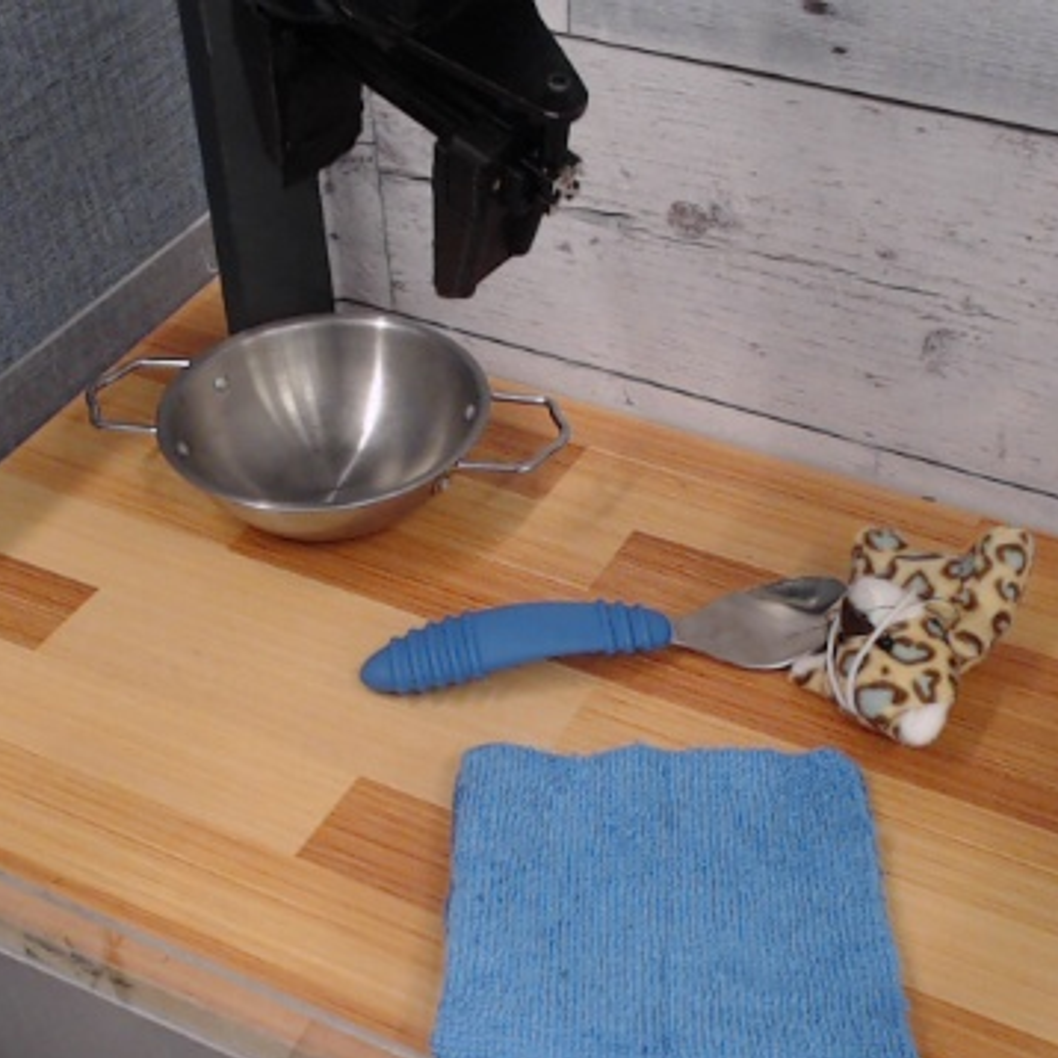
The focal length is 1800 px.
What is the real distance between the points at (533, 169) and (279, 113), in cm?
7.4
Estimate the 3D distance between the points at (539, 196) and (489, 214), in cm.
1.2
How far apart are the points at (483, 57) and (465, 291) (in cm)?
6.0
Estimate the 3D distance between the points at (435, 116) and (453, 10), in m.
0.024
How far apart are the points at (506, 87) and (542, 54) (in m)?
0.013
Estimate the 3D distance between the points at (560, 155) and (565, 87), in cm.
1.5
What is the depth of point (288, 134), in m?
0.431
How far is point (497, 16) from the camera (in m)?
0.385
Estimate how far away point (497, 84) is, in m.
0.375
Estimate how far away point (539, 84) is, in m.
0.376
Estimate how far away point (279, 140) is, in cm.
43.2
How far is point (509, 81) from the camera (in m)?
0.375
